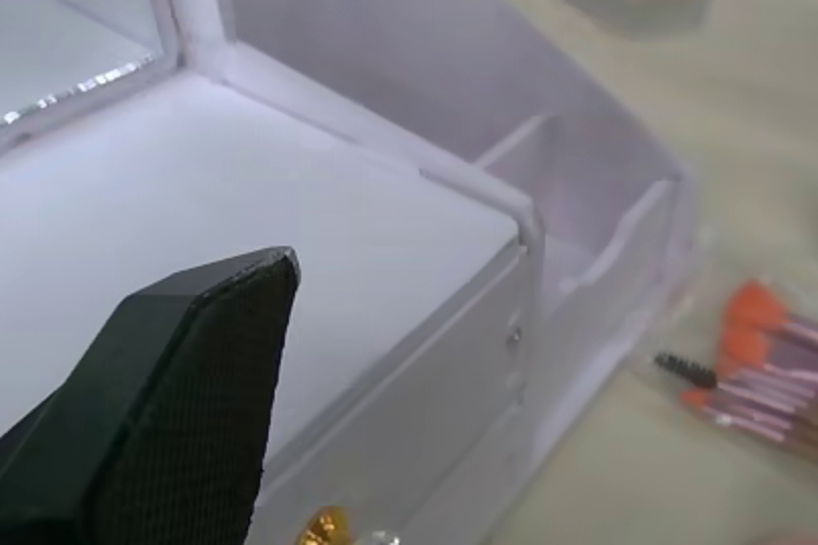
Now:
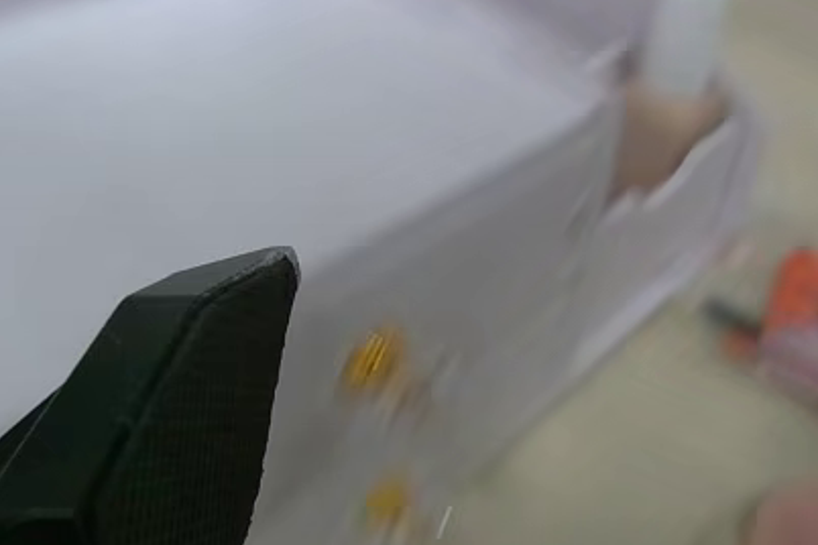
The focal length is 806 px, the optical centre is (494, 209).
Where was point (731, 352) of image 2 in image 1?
[690, 407]
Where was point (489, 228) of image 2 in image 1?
[421, 379]
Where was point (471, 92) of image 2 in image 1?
[386, 233]
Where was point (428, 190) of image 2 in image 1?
[351, 363]
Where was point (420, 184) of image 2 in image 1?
[342, 357]
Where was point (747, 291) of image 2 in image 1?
[699, 338]
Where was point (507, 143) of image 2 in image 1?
[427, 291]
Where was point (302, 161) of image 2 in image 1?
hidden
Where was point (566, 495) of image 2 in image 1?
out of view
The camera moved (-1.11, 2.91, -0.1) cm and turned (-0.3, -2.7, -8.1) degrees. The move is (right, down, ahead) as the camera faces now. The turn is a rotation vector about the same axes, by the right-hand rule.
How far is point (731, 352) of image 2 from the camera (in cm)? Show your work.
Match in image 1: (690, 407)
Lens distortion: small
Without the rotation = (690, 407) rotated by (0.3, 2.7, 8.1) degrees = (700, 433)
Disparity in y = 433 − 352 = 81 px
Pixels from centre = 433 − 209 = 224 px
Depth = (focal length × move down − pixels from centre × move ahead) / disparity = (806 × 2.91 − 224 × (-0.1)) / 81 = (2345.46 − (-22.4)) / 81 = 2367.86 / 81 = 29.2 cm
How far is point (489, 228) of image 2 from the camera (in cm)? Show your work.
Match in image 1: (421, 379)
Lens distortion: small
Without the rotation = (421, 379) rotated by (0.3, 2.7, 8.1) degrees = (436, 365)
Disparity in y = 365 − 228 = 137 px
Pixels from centre = 365 − 209 = 156 px
Depth = (focal length × move down − pixels from centre × move ahead) / disparity = (806 × 2.91 − 156 × (-0.1)) / 137 = (2345.46 − (-15.6)) / 137 = 2361.06 / 137 = 17.2 cm
